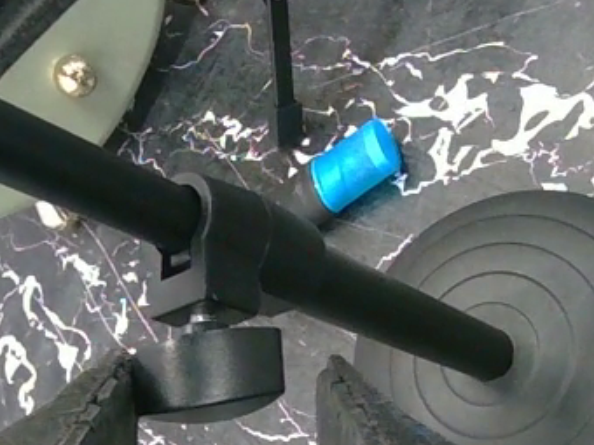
the small blue cylinder at (355,164) tip-to-tip length - 4 cm
the small blue cylinder at (355,164) physical width - 2 cm
